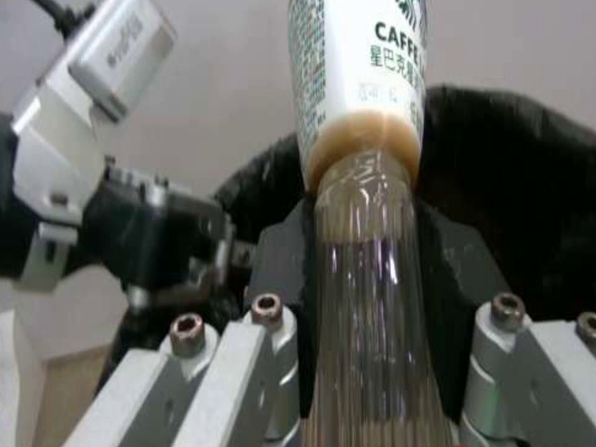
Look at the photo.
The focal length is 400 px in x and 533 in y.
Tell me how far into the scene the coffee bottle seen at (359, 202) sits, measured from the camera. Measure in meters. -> 0.106
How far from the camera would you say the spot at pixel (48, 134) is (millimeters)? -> 157
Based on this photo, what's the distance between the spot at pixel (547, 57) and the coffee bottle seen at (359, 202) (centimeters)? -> 60.5
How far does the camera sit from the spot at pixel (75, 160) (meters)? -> 0.163
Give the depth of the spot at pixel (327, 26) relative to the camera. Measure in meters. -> 0.119
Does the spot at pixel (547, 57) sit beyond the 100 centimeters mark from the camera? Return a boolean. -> False
